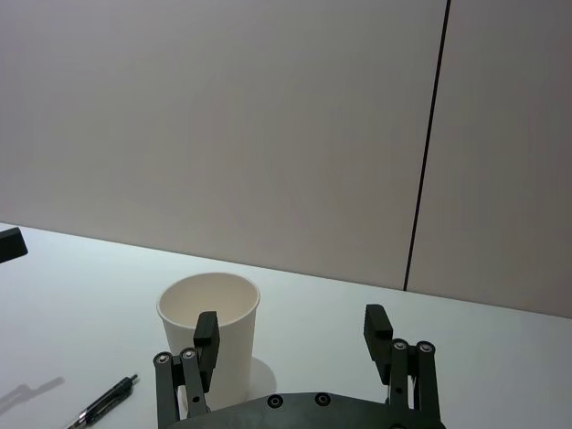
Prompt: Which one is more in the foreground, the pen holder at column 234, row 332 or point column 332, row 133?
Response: Going with the pen holder at column 234, row 332.

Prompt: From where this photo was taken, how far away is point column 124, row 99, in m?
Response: 0.552 m from the camera.

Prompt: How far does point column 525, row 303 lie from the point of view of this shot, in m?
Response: 0.483 m from the camera.

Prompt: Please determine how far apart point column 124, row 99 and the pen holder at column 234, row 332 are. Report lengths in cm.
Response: About 43.4 cm.

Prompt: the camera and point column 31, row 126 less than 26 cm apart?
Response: No

